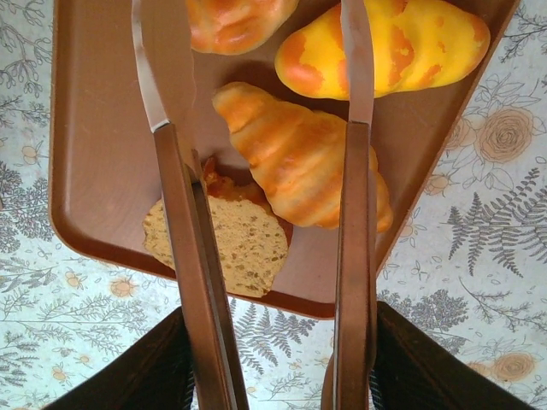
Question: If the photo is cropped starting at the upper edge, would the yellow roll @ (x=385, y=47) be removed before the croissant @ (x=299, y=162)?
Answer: Yes

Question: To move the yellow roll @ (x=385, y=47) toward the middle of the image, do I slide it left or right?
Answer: Left

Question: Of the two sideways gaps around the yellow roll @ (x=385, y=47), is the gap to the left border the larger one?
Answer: Yes

